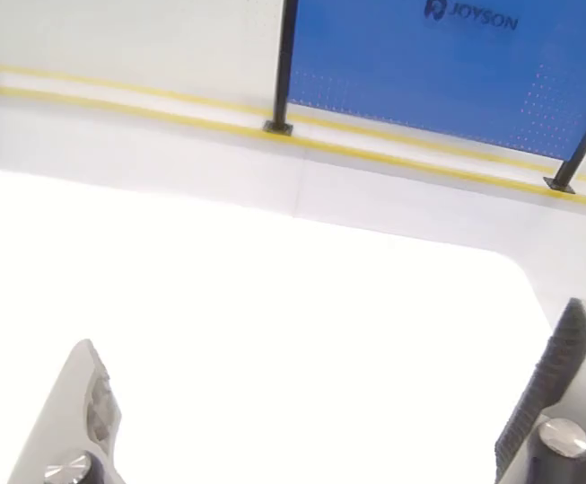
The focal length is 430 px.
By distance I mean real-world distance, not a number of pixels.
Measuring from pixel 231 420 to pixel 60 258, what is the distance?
20.2cm

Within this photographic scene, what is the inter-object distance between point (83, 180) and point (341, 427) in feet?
5.448

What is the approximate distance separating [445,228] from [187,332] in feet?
5.140

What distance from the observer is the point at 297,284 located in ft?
1.186

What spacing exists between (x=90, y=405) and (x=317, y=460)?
172mm

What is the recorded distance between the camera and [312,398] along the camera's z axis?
268 millimetres

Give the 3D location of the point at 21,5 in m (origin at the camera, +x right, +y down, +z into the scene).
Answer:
(-1.185, -1.031, 2.102)

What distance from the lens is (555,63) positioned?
1.912 meters

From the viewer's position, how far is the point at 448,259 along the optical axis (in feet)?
1.364

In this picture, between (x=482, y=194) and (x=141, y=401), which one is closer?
(x=141, y=401)

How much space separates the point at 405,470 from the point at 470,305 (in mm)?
176

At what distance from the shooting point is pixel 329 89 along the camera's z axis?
2106mm

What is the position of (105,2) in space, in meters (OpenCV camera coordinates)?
(-0.793, -1.014, 2.045)

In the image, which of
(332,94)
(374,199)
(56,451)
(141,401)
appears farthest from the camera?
(332,94)

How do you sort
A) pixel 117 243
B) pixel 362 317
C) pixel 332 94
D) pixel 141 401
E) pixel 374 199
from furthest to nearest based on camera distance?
pixel 332 94, pixel 374 199, pixel 117 243, pixel 362 317, pixel 141 401

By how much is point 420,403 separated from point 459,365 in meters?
0.052

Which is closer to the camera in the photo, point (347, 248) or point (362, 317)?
point (362, 317)

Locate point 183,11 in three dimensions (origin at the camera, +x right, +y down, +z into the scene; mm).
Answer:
(-458, -971, 2022)

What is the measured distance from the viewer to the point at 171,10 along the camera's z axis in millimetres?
2026

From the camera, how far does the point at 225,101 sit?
7.253ft

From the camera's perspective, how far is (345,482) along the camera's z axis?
0.731 feet

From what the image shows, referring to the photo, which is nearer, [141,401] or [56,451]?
[56,451]

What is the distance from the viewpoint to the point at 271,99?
7.117ft
